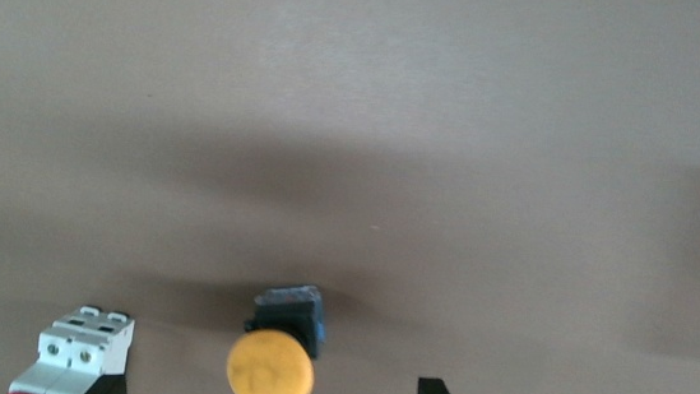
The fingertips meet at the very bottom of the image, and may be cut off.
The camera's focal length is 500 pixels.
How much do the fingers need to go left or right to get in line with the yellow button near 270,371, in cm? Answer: 0.6 centimeters left, approximately.
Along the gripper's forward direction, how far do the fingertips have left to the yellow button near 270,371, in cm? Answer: Around 5.5 centimeters forward.
